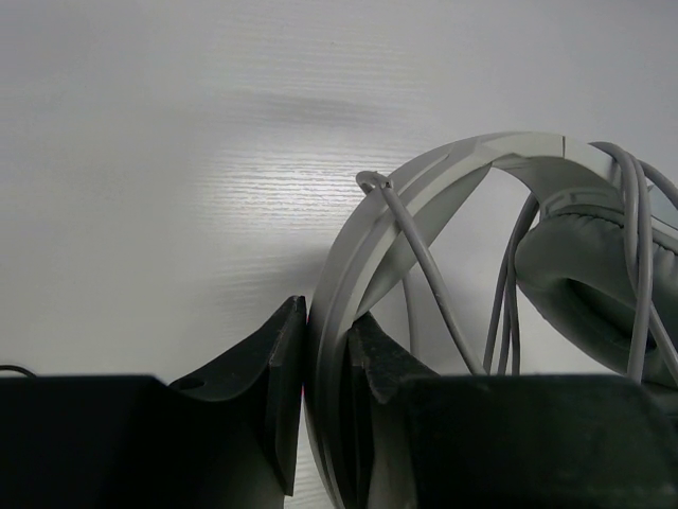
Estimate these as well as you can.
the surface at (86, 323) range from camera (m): 0.223
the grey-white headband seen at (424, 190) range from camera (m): 0.120
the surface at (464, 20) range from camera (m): 0.318
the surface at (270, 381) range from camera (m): 0.077
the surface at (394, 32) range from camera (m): 0.297
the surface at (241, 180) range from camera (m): 0.255
